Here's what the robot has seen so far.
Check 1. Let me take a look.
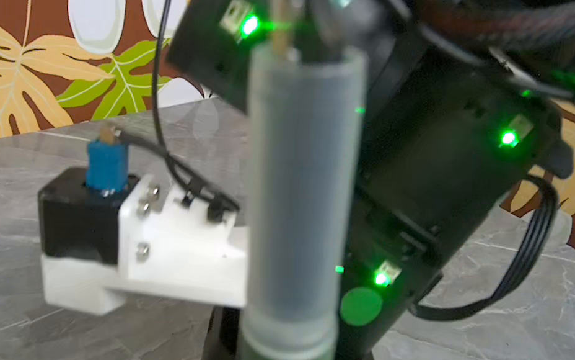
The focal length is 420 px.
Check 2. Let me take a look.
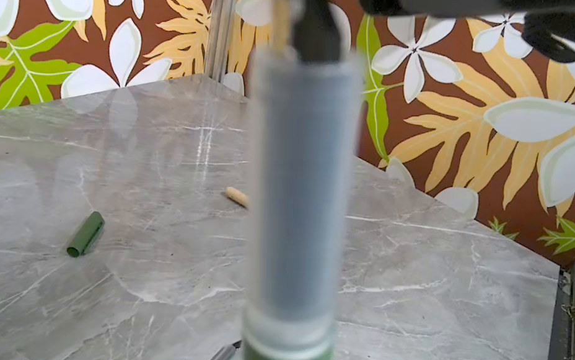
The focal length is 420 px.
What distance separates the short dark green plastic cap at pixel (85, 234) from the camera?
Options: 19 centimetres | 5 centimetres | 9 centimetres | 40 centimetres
40 centimetres

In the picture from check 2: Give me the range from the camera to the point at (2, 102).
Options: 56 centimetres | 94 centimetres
56 centimetres

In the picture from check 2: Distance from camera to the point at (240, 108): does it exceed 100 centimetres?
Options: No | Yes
No

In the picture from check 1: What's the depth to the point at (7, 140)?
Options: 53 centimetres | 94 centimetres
53 centimetres

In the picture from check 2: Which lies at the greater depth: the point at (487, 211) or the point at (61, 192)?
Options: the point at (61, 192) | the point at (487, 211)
the point at (487, 211)

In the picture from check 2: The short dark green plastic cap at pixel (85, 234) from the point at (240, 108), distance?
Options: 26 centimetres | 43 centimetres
43 centimetres

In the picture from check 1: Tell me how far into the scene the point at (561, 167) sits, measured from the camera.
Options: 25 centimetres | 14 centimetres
14 centimetres

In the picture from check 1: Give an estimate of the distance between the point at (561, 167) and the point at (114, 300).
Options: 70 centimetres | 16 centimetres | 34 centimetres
16 centimetres

